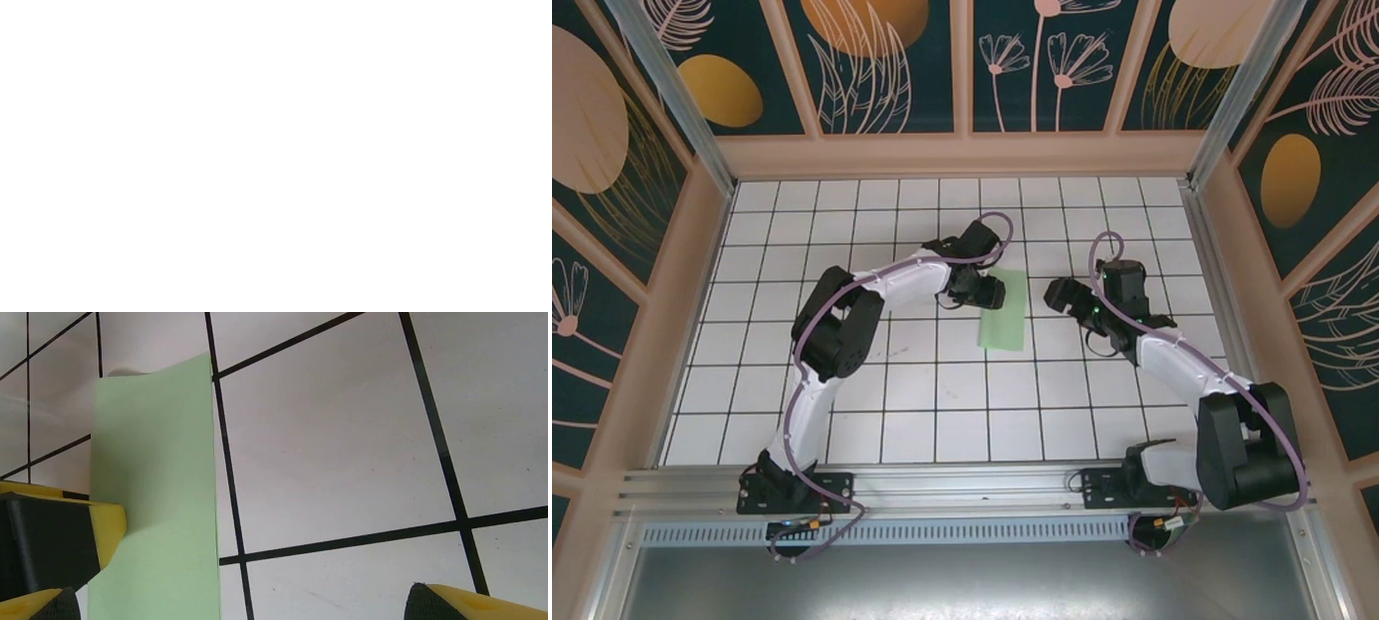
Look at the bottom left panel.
How far left or right of the fingertips is the paper at pixel (154,548) in mm? Just the number. Count right as positive.
Answer: -49
The paper at pixel (154,548): still ahead of the fingertips after they advance 50 millimeters in the direction they face?
Answer: Yes
